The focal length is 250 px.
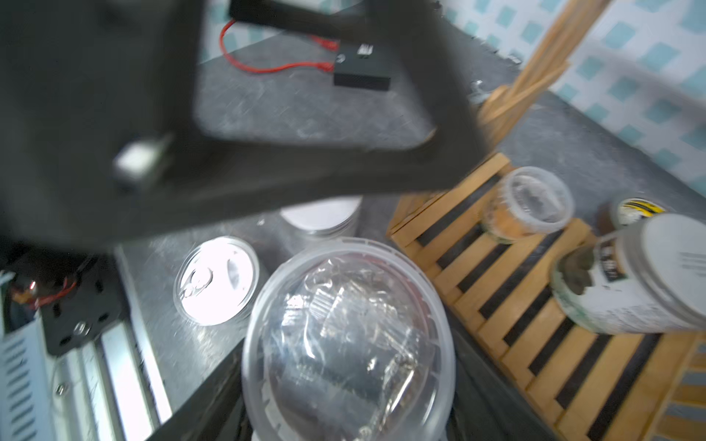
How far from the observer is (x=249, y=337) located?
0.08 metres

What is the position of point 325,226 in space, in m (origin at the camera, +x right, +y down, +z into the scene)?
(-0.020, 0.011, 0.219)

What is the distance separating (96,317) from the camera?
0.26 meters

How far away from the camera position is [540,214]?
0.26 meters

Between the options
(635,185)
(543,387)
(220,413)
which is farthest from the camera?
(635,185)

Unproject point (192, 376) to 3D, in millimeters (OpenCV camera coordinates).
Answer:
(-156, 153, 248)

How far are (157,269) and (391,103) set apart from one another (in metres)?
0.41

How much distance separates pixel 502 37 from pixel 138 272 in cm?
74.4

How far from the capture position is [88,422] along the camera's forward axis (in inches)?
9.01

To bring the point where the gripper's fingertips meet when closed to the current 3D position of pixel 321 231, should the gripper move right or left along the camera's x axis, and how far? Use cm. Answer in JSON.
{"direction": "left", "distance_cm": 2.4}

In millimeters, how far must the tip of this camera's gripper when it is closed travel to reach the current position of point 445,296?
215

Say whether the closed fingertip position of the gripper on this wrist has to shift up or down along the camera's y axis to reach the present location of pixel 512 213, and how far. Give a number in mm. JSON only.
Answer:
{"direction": "up", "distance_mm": 51}

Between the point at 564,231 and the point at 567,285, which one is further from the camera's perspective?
the point at 564,231

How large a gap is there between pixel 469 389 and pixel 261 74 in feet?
1.68

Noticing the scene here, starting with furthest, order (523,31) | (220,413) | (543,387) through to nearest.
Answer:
1. (523,31)
2. (543,387)
3. (220,413)

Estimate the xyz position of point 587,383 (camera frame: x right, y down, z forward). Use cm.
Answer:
(23.9, 15.8, 24.5)

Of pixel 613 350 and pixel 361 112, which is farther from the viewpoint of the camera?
pixel 361 112

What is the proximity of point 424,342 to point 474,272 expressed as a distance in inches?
10.08

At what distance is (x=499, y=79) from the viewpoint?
0.47m

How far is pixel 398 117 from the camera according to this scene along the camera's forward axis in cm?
41.8

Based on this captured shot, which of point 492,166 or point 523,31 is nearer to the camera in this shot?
point 492,166

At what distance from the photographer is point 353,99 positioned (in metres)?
0.43

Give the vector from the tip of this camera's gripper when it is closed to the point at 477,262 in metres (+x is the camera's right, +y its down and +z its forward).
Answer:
(0.155, 0.004, 0.201)

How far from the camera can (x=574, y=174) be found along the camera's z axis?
382 mm

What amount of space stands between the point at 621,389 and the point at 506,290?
13.0cm

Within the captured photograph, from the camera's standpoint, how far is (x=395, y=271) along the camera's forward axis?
83 millimetres

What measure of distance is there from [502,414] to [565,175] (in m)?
0.45
